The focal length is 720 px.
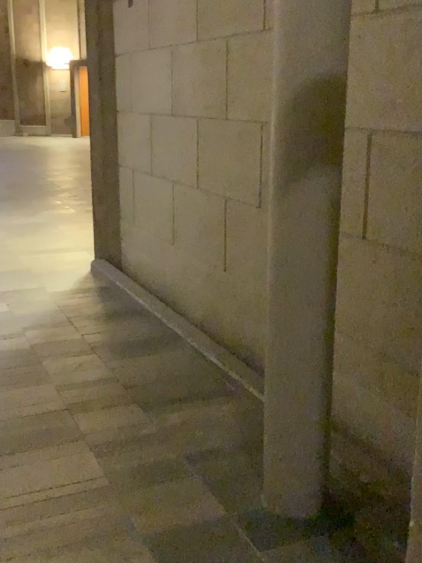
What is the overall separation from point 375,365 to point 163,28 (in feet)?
8.34

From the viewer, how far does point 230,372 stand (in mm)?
3611

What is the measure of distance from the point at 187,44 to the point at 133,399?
1.98 metres

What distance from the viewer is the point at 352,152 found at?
2.62 m

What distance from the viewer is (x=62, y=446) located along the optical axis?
2.84m

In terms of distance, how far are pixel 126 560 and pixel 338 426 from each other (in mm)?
1003

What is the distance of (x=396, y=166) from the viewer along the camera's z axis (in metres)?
2.48

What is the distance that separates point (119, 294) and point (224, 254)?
4.39 ft

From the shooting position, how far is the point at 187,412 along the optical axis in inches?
125

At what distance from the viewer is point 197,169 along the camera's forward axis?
13.1 ft

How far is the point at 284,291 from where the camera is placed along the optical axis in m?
2.22

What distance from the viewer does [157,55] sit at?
438 centimetres

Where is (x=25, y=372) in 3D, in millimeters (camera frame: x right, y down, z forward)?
(-934, 456, 3581)

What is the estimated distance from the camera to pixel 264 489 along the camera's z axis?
2.41 m

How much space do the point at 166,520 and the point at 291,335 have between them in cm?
74

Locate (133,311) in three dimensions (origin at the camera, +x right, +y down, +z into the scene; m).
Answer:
(-0.50, 0.19, 4.57)

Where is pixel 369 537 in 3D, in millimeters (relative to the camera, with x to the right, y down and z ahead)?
(480, 778, 2254)
